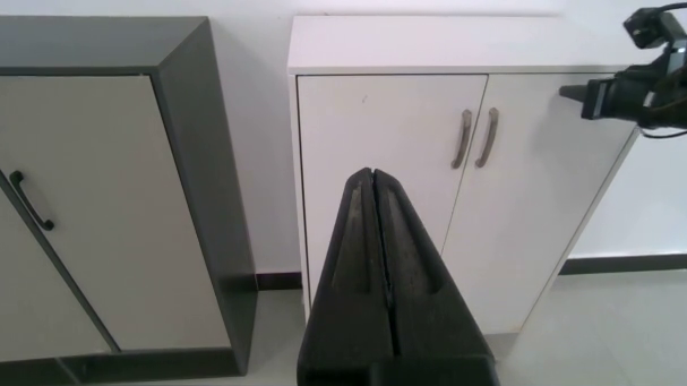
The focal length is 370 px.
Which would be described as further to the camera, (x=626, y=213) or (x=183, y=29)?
(x=626, y=213)

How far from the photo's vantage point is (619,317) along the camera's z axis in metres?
1.101

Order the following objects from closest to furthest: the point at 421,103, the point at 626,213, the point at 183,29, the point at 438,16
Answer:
the point at 421,103 < the point at 183,29 < the point at 438,16 < the point at 626,213

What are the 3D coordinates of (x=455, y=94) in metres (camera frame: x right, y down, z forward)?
(0.148, -0.131, 0.501)

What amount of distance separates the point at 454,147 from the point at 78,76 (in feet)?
1.641

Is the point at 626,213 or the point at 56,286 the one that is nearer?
the point at 56,286

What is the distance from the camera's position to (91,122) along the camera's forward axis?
486 millimetres

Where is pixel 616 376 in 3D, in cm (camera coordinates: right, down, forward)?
(72.1, 48.5, 98.5)

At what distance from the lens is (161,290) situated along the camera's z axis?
0.703m

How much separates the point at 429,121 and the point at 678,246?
1.251 m

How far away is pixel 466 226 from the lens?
658 millimetres

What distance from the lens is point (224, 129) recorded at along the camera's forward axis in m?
0.774

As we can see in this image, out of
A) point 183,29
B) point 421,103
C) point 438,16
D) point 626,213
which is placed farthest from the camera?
point 626,213

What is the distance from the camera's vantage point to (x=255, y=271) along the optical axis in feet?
3.608

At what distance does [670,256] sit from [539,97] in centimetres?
115.6

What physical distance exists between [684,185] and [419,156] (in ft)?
3.236

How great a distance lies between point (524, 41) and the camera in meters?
0.578

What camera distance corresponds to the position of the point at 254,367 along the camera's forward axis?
0.971 m

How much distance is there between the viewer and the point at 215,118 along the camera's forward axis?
2.317 feet

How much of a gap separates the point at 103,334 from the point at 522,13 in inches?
42.22

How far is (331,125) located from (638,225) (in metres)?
1.153

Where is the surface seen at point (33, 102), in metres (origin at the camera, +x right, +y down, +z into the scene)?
(-0.388, -0.113, 0.466)
